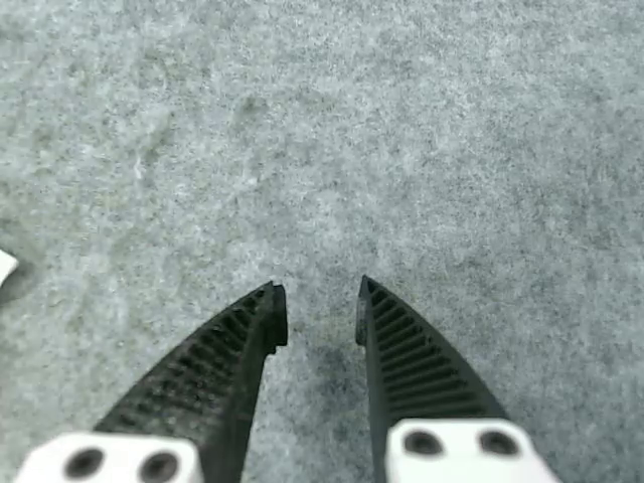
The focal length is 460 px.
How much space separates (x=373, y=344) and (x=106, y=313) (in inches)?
3.67

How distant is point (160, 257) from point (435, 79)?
0.114 meters

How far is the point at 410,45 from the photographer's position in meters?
0.168

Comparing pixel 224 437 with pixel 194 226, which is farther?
pixel 194 226

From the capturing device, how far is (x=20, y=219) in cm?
16.0

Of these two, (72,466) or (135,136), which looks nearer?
(72,466)

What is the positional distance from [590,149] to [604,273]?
0.042 m

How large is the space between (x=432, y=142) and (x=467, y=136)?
12 mm

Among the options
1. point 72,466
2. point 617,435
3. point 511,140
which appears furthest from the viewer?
point 511,140

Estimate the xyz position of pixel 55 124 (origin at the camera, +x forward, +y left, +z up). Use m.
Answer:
(0.169, 0.095, 0.041)

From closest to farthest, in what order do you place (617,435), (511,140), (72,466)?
1. (72,466)
2. (617,435)
3. (511,140)

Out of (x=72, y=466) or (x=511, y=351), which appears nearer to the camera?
(x=72, y=466)

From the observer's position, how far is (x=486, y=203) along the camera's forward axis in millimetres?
152

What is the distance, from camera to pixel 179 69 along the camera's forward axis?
0.563 feet

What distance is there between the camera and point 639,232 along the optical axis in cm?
14.7

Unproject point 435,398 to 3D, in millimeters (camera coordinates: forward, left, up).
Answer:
(88, -23, -32)

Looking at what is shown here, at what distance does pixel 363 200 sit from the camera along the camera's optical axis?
0.155 meters

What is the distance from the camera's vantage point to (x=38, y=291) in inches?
6.03

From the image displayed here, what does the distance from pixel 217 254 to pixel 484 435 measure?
0.331 feet

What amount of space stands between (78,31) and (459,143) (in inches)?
5.94

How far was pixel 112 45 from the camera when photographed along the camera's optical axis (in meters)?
0.176

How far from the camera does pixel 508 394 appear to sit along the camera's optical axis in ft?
0.449

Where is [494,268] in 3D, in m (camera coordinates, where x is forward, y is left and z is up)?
(0.147, -0.057, -0.011)
